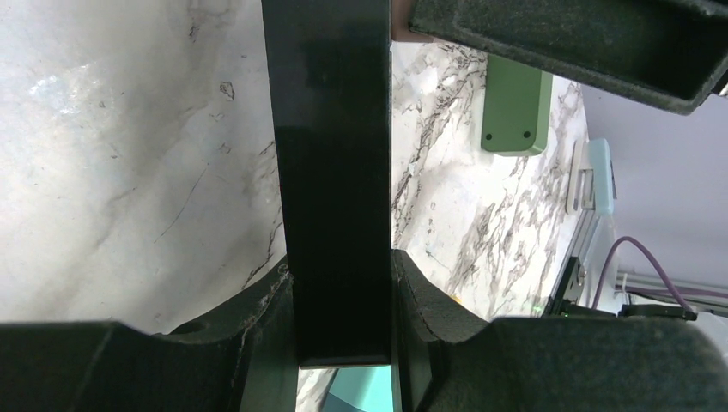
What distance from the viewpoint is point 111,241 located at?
13.3 cm

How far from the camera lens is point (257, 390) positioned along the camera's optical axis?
2.88 inches

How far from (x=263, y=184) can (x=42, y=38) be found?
0.295 ft

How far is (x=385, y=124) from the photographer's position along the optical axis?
96mm

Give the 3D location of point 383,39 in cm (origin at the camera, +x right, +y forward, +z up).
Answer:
(0.4, 9.0, 4.1)

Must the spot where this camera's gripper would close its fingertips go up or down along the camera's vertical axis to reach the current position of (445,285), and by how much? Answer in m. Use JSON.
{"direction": "down", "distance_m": 0.041}

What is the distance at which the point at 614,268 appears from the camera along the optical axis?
0.737 m

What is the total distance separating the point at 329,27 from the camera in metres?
0.088

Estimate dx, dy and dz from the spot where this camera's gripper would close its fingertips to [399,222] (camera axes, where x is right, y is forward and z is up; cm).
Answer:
(2.9, 10.0, 1.1)

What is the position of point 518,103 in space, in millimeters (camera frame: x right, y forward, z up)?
(123, 301, 87)

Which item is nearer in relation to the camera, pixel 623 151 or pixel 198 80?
pixel 198 80

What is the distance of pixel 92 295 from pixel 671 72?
0.195m

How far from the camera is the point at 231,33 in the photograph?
15.9 cm

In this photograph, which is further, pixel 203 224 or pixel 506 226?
pixel 506 226

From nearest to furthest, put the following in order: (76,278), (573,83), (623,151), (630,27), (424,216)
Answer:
(630,27) → (76,278) → (424,216) → (573,83) → (623,151)

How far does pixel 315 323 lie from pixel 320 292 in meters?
0.011

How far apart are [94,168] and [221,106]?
5.4 cm

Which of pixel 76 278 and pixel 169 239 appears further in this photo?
pixel 169 239

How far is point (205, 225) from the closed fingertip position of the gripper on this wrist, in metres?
0.063

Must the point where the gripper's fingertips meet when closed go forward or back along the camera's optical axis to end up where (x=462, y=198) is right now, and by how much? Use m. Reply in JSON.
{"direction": "forward", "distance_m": 0.157}

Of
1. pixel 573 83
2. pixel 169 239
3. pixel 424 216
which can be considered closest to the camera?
pixel 169 239

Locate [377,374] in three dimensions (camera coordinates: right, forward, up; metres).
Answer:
(0.005, 0.206, -0.091)

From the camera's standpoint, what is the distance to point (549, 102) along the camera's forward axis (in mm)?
306

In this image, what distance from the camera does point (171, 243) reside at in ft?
0.484

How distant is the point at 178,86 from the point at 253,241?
7.3 centimetres

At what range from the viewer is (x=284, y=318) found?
99 millimetres

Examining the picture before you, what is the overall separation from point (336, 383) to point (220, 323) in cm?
15.4
